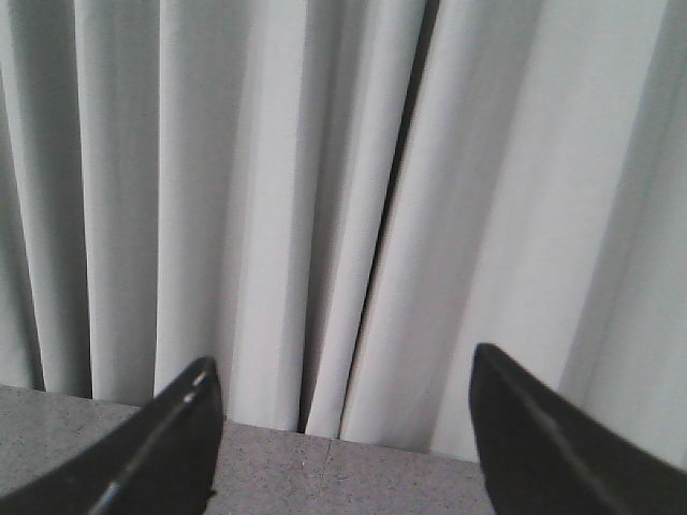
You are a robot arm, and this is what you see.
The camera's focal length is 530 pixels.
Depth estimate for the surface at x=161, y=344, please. 64 cm
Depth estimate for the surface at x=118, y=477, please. 7 cm
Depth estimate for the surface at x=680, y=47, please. 50 cm
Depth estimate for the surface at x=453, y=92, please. 52 cm
